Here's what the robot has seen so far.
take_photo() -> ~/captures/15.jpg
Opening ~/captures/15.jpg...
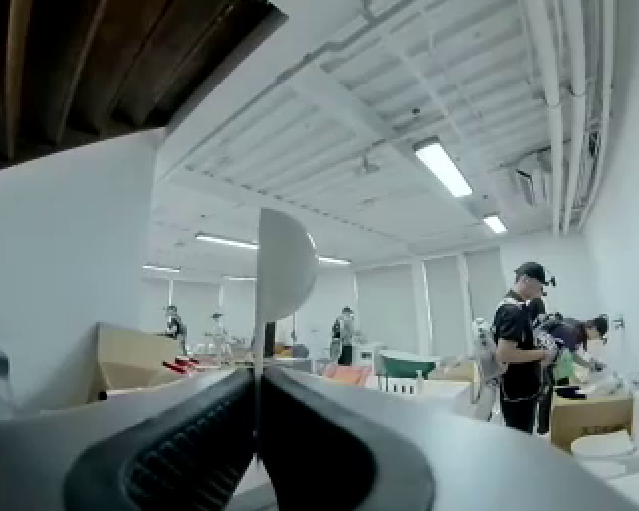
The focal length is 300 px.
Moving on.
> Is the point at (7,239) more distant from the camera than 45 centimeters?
yes
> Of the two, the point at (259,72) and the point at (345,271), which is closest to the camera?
the point at (259,72)
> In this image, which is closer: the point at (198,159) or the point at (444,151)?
the point at (444,151)
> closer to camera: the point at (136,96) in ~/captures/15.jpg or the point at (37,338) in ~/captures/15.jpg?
the point at (37,338) in ~/captures/15.jpg
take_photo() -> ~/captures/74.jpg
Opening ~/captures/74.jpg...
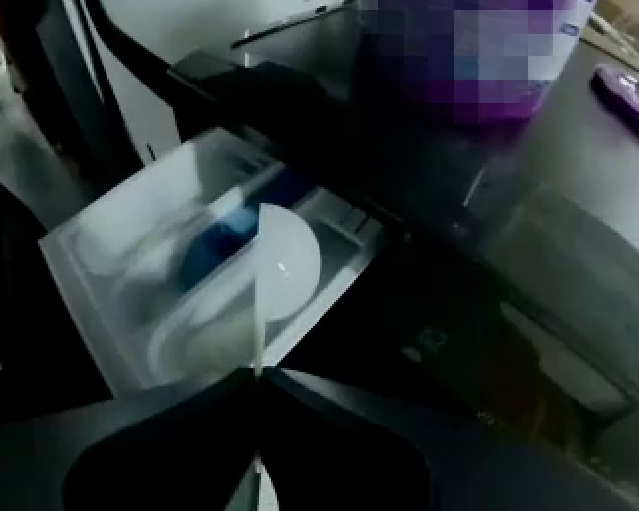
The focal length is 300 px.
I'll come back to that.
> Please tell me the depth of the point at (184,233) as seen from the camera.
17 centimeters
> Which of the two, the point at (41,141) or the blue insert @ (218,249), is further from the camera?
the point at (41,141)
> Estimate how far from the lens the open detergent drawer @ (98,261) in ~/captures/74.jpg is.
16 centimeters
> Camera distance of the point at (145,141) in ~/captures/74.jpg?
51 centimeters
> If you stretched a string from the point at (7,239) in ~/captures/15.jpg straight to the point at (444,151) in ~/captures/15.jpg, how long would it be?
270 centimeters
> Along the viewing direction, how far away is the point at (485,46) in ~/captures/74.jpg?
12 centimeters
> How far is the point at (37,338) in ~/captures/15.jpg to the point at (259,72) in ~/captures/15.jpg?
181 centimeters
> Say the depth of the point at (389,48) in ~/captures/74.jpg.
15 centimeters
